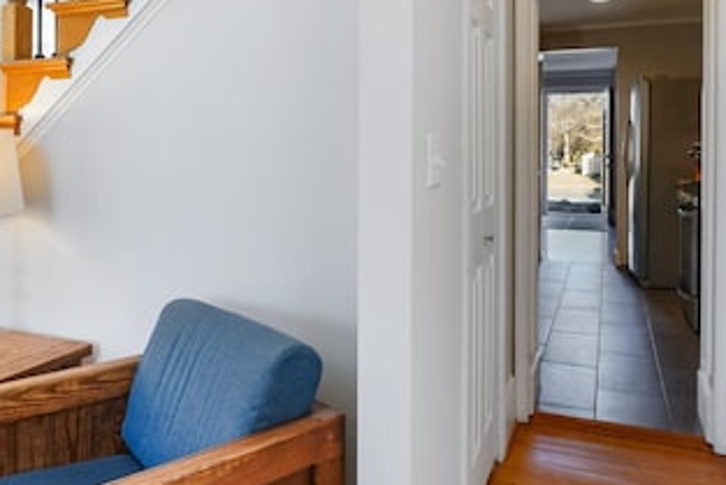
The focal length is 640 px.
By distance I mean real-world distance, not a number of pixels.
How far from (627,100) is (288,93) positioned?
18.9 ft

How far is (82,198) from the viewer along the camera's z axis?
7.12ft

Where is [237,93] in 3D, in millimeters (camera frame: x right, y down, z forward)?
(-374, -451, 1885)

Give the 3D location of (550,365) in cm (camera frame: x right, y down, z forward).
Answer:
(110, 70, 385)

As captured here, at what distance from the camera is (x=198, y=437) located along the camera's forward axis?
1.49m

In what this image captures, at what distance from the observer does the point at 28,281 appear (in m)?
2.30

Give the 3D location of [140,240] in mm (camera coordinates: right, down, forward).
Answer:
(-721, -18, 2100)

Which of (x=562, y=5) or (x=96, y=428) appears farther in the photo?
(x=562, y=5)

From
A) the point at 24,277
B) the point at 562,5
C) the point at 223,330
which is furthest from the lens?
the point at 562,5

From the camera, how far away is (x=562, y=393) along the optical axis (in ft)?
11.2

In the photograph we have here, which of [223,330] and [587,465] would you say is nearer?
[223,330]

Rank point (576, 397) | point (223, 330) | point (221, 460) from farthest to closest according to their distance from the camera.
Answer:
point (576, 397) → point (223, 330) → point (221, 460)

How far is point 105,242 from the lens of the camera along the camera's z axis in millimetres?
2155

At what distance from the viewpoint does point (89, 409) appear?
1786 mm

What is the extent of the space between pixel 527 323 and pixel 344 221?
1.52m

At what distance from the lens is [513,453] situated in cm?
271

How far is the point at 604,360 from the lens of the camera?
154 inches

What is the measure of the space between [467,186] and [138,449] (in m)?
1.13

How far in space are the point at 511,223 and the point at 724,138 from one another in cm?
89

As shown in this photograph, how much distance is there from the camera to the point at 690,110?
575cm

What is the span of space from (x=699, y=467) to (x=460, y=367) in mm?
1316

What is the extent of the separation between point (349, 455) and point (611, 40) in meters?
5.68

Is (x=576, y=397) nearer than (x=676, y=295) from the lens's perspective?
Yes
